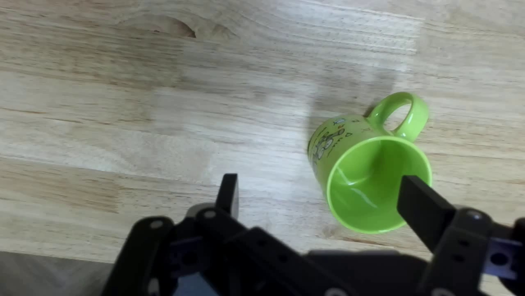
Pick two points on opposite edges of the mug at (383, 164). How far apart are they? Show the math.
Actual size ≈ 8.1 cm
Opposite edges: (322, 189), (420, 150)
Apparent size = √((420 − 322)² + (189 − 150)²) = 105 px
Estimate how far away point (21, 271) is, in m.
1.184
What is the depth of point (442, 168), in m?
0.341
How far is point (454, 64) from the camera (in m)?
0.307
